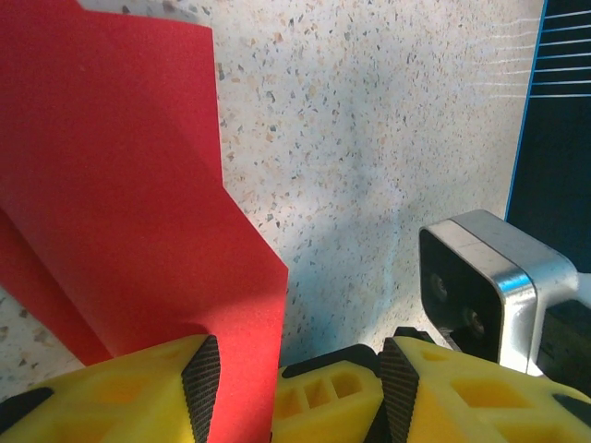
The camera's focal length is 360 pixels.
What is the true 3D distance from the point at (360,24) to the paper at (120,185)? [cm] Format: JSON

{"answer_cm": 12.6}

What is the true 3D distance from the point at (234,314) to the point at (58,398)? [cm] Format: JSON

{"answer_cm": 4.5}

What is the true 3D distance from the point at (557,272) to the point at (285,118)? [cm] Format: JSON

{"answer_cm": 9.4}

